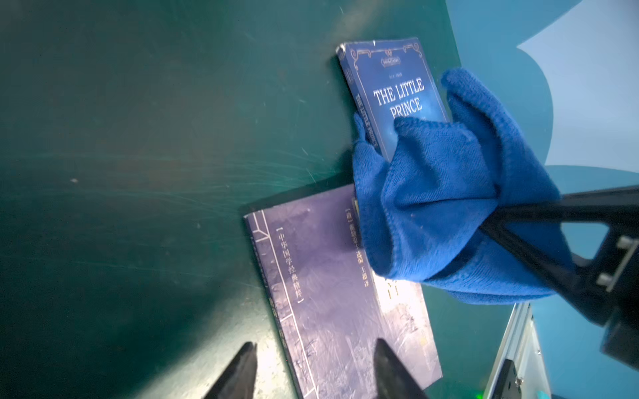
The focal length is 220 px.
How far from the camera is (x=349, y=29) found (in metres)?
0.216

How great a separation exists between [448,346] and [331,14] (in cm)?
35.3

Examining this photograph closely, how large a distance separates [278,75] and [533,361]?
0.667 m

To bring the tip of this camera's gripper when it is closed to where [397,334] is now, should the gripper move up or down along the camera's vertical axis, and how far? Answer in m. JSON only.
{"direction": "down", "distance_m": 0.054}

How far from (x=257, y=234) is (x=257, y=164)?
0.043 m

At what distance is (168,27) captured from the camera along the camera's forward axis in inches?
4.82

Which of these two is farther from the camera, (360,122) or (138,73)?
(360,122)

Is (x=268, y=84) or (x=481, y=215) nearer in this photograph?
(x=481, y=215)

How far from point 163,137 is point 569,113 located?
556 millimetres

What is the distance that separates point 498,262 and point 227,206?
0.542 ft

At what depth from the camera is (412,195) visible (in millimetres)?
145

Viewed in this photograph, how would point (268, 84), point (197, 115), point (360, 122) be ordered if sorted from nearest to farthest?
point (197, 115) < point (268, 84) < point (360, 122)

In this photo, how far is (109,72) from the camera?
10.5 centimetres

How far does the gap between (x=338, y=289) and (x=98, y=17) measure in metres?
0.192

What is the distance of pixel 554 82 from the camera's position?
14.15 inches

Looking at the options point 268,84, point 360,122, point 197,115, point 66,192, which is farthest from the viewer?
point 360,122

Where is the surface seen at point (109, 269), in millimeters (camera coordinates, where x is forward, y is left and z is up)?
(98, 91, -26)

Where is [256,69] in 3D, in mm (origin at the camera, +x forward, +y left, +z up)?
(152, 41, 87)

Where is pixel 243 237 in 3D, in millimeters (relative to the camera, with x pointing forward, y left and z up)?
(134, 44, -17)

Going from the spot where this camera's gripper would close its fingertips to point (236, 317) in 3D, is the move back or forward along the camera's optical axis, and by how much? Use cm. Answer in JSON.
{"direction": "forward", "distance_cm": 3.1}

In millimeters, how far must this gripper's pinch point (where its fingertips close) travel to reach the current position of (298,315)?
51

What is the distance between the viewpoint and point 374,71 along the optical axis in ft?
0.707

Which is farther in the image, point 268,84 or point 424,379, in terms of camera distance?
point 424,379

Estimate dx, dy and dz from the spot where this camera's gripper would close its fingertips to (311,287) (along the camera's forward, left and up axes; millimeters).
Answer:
(55, 4, 0)

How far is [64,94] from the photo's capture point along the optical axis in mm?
96

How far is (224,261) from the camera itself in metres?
0.126

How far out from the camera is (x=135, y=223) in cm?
10.5
